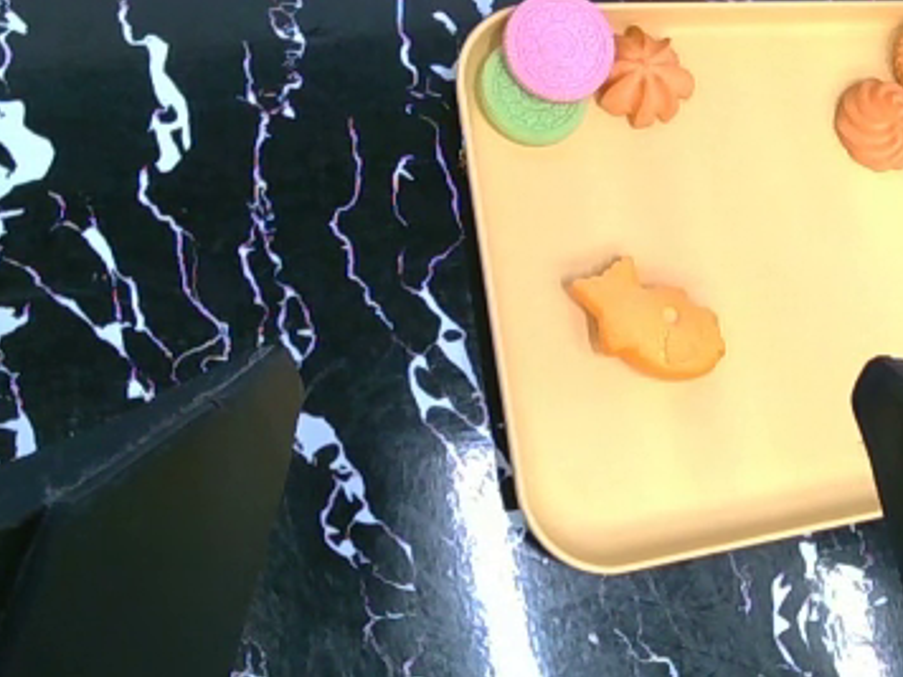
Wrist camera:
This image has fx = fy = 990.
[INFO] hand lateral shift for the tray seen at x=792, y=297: right by 8.4 centimeters
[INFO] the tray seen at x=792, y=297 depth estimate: 41.1 centimeters
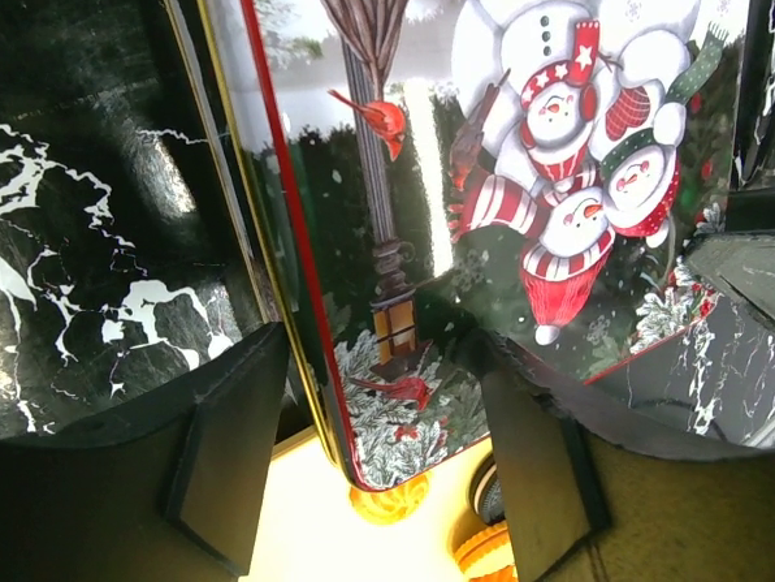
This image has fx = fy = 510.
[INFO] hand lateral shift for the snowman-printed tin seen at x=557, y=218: right by 5.1 centimeters
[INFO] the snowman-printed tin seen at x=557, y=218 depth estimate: 14.9 centimeters
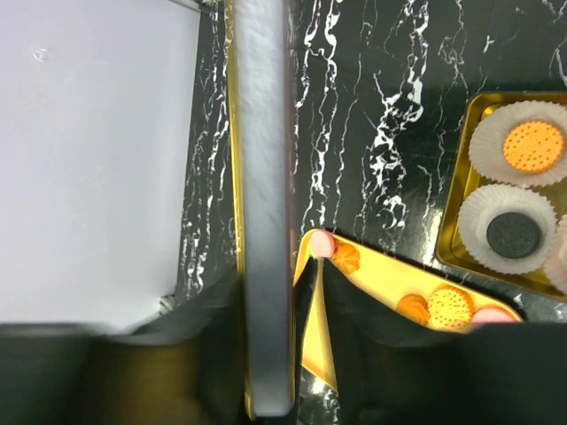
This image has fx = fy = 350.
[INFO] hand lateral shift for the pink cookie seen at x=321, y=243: right by 5.2 centimeters
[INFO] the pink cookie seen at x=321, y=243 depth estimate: 50.1 centimeters
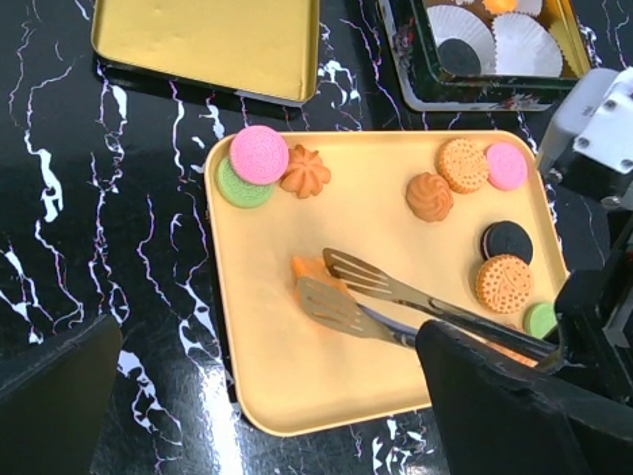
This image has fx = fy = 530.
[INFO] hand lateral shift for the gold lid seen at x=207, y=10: left by 5.7 centimeters
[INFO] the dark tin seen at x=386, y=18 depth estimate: 46.8 centimeters
